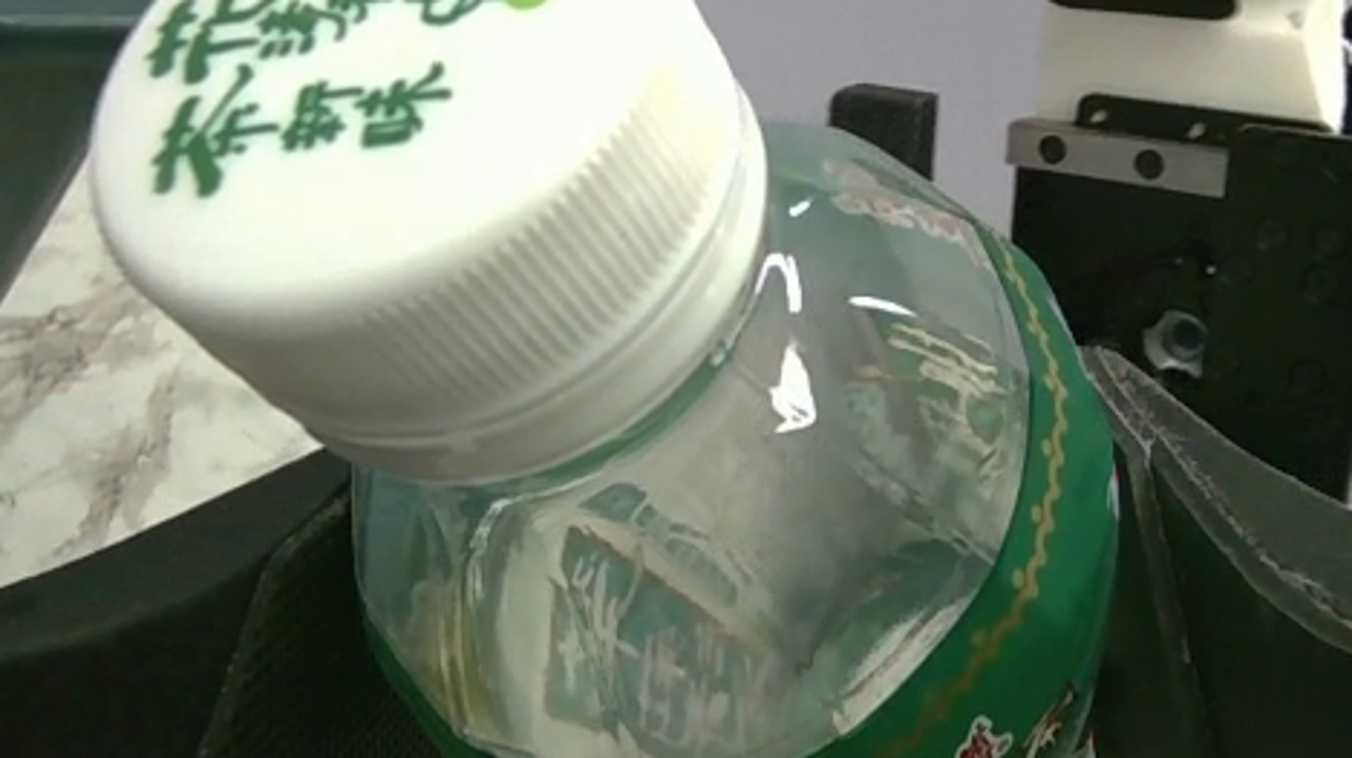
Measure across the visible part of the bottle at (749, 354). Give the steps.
Physical size ≈ 5.5 cm
Endpoints: (365, 606), (966, 214)
Size in pixels = √((966 − 365)² + (606 − 214)²) = 718 px
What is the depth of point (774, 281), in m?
0.09
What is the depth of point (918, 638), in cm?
8.6
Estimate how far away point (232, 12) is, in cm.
7.4
